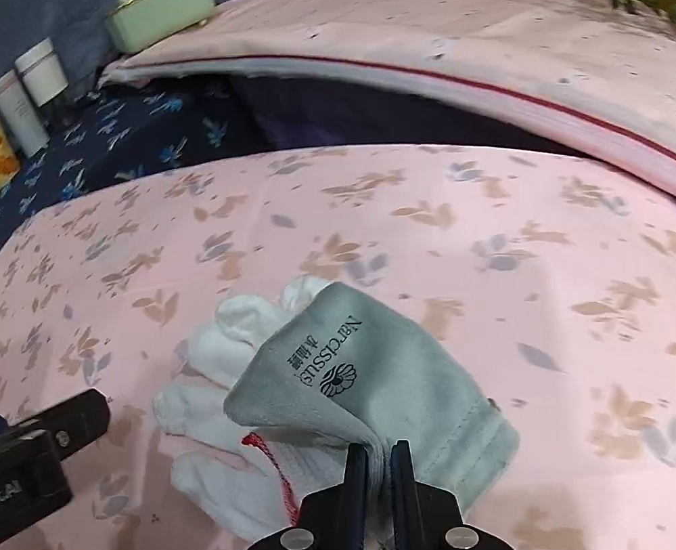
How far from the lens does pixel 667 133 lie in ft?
0.669

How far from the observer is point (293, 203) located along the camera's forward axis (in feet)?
0.862

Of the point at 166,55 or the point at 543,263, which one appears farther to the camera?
the point at 166,55

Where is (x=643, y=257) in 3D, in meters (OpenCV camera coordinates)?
(0.165, -0.017, 0.187)

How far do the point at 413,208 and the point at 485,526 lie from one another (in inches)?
6.80

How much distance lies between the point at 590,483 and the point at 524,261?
11.4 cm

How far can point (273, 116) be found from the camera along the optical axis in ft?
2.220

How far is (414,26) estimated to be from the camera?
15.32 inches

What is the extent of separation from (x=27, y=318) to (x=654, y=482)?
409mm

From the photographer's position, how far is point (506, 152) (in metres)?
0.268

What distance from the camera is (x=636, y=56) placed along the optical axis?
31.1 centimetres

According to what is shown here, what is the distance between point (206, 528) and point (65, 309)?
198 millimetres

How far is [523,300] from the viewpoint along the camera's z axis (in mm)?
183

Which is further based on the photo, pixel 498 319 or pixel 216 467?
pixel 498 319

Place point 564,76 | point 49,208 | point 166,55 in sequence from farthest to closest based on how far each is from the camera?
point 166,55 → point 49,208 → point 564,76

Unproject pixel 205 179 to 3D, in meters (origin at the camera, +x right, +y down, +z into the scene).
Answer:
(-0.103, -0.077, 0.311)

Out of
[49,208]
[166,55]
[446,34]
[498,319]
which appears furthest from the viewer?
[166,55]

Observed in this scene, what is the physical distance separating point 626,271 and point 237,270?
0.211m

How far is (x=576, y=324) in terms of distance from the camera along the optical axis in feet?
0.552

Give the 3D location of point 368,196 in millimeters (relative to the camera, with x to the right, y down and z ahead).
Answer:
(18, -48, 253)

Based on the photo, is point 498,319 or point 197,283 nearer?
point 498,319

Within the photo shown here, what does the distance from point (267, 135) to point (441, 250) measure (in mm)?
585

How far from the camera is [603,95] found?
0.755 feet
